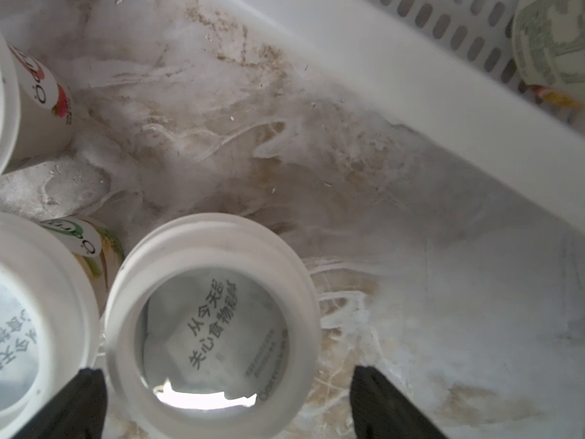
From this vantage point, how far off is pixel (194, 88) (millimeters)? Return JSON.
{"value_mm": 152}
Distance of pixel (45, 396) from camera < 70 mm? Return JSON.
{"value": false}
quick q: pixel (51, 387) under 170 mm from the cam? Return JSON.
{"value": true}
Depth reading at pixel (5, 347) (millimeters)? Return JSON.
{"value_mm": 97}
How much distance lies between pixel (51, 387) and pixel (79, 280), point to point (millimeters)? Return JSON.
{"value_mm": 30}
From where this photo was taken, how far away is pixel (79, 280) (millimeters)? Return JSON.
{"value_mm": 96}
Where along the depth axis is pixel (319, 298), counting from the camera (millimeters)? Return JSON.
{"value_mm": 184}
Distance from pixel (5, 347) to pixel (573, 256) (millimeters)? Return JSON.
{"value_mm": 265}
